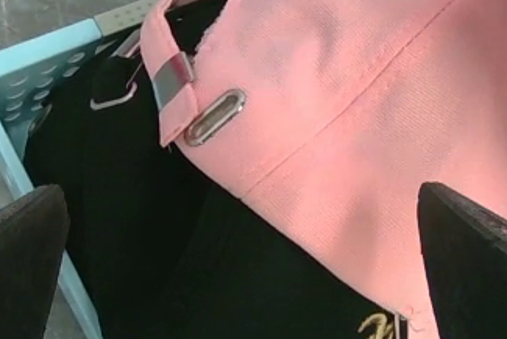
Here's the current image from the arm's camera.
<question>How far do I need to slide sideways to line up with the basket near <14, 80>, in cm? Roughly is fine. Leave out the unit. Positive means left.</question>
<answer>10</answer>
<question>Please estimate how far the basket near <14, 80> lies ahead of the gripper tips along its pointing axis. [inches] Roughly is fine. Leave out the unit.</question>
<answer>4</answer>
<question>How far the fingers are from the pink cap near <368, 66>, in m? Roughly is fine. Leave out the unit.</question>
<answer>0.07</answer>
